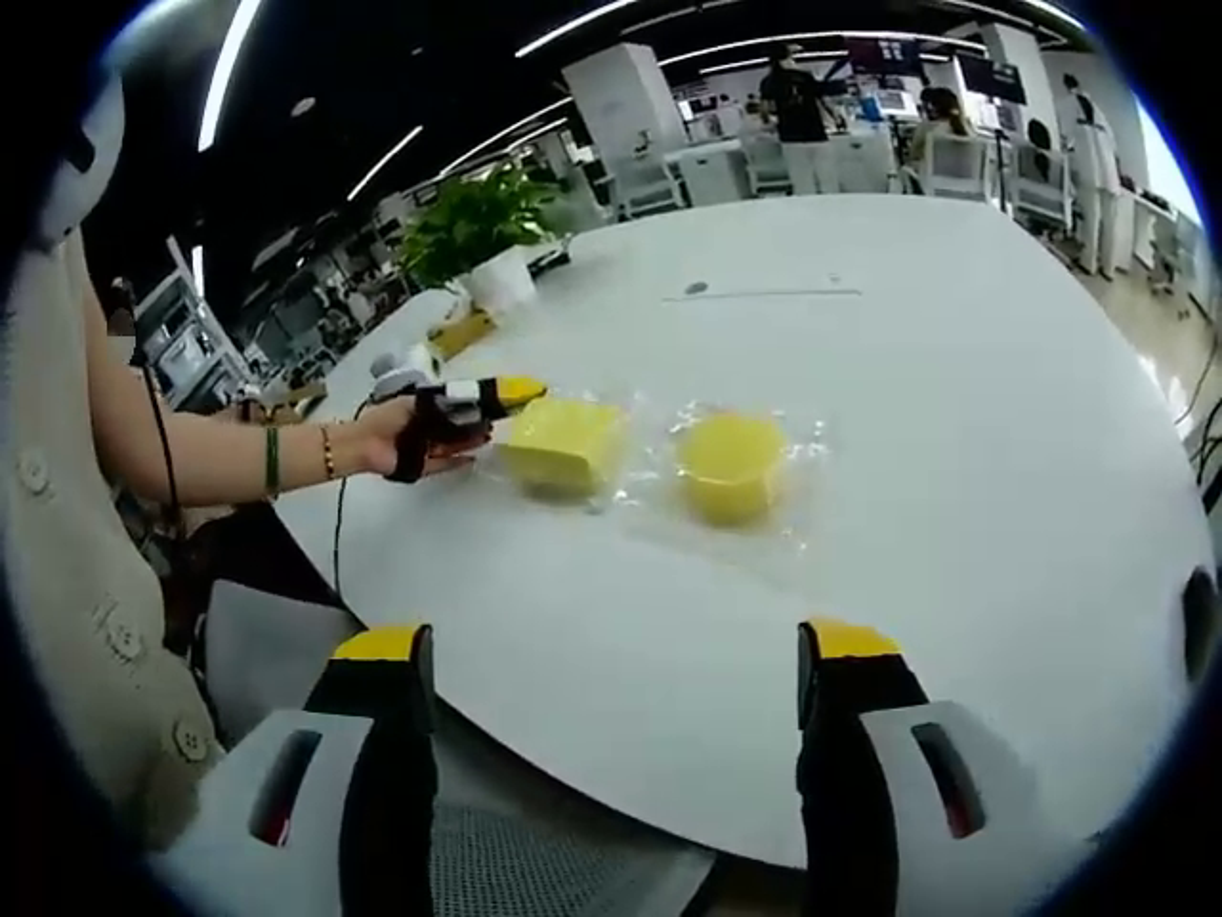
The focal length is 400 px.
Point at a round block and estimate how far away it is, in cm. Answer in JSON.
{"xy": [732, 461], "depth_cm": 26.9}
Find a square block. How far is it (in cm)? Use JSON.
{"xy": [560, 444], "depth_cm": 34.4}
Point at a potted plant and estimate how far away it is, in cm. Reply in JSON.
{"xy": [482, 234], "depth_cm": 68.3}
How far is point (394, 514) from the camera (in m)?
0.45
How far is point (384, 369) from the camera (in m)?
0.39
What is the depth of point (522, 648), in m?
0.27
